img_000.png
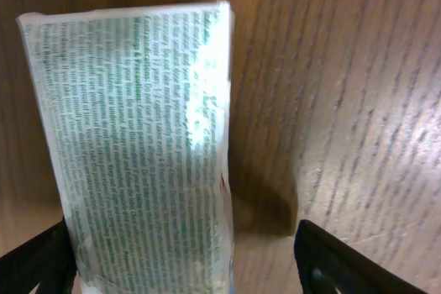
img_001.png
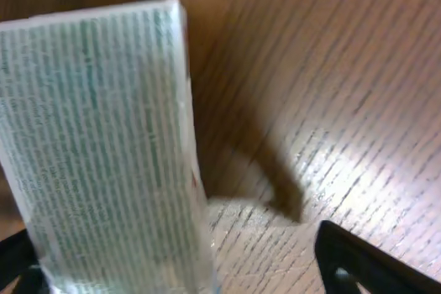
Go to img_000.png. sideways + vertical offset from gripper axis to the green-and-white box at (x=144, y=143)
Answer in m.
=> 0.011 left and 0.041 up
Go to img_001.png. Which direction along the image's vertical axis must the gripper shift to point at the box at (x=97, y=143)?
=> up
